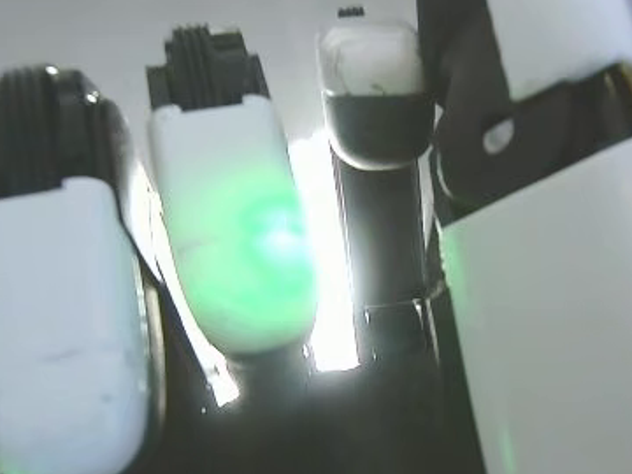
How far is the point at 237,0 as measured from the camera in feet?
1.379

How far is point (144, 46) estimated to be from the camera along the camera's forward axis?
0.387 metres

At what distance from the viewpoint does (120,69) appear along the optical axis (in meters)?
0.381

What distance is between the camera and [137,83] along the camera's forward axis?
1.275 feet
